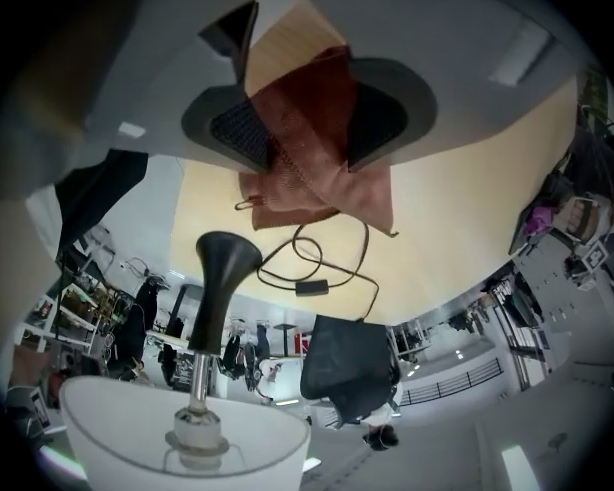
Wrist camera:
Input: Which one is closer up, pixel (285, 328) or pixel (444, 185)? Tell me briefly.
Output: Closer: pixel (444, 185)
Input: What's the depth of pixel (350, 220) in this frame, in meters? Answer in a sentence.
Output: The camera is 0.178 m from pixel (350, 220).
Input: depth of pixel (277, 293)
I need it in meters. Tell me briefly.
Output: Estimated at 0.302 m.
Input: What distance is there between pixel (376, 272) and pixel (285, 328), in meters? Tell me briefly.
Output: About 3.529 m, straight-line.
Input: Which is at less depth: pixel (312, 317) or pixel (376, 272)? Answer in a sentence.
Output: Pixel (376, 272) is nearer the lens.
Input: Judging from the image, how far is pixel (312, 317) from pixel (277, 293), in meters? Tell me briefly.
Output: Straight line: 2.877 m.
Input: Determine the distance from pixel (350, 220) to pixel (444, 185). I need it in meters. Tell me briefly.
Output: Looks like 0.136 m.
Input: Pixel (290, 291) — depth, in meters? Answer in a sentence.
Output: I'd estimate 0.300 m.
